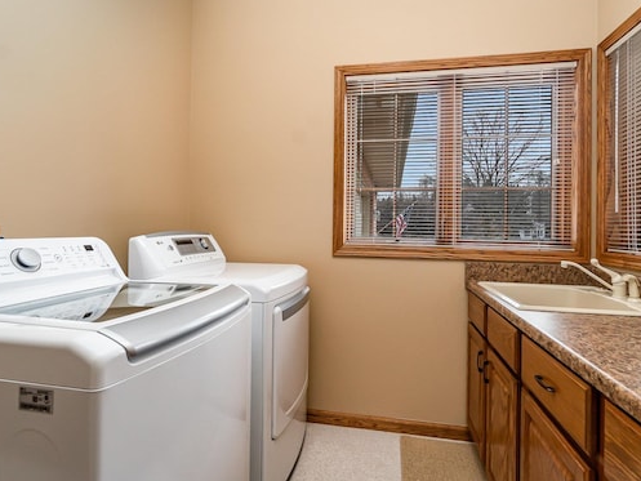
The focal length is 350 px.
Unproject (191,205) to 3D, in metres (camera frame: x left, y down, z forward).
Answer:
(0.88, -0.24, 2.42)

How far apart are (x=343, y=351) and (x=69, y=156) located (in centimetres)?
176

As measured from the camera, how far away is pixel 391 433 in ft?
6.98

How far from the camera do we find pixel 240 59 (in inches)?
91.0

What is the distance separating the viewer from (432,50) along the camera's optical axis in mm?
2050

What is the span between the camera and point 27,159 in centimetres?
135

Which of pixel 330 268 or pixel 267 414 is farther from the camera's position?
pixel 330 268

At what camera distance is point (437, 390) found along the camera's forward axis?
2.10m

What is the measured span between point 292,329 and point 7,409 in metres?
1.08

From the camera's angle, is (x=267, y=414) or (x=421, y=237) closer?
(x=267, y=414)

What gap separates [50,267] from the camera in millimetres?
1150

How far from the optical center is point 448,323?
2073mm

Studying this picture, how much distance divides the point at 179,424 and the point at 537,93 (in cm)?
234

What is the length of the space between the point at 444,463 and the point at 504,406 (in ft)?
2.37

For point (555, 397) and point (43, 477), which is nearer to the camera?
point (43, 477)

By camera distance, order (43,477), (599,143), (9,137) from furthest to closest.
(599,143) > (9,137) > (43,477)

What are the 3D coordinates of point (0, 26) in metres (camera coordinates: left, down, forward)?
(1.13, -0.76, 1.22)

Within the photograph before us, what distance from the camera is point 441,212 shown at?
2114 millimetres

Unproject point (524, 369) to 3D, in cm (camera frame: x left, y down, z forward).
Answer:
(-68, 42, 118)

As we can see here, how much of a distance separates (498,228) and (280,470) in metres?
1.69

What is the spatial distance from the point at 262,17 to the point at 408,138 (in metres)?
1.26

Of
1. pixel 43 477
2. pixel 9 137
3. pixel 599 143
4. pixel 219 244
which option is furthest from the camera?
pixel 219 244

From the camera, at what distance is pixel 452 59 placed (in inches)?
79.6
